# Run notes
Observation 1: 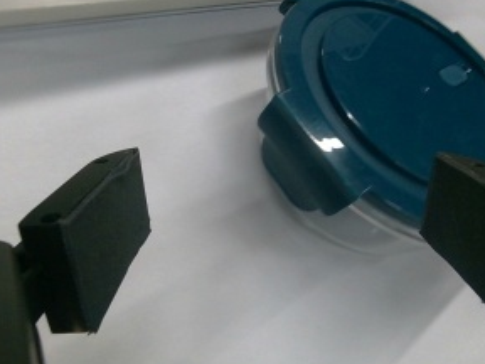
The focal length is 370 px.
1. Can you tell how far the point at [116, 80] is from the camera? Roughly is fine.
about 21 centimetres
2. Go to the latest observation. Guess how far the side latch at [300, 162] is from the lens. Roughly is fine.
about 14 centimetres
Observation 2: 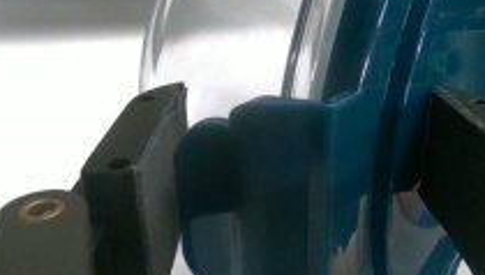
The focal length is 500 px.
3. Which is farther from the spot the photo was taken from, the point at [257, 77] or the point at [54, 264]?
the point at [257, 77]
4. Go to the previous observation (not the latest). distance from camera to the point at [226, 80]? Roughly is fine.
about 23 centimetres
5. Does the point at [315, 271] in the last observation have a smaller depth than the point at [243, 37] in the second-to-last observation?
yes
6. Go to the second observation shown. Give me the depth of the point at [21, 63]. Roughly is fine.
about 22 centimetres
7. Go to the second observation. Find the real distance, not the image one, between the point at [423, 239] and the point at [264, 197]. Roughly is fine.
about 7 centimetres
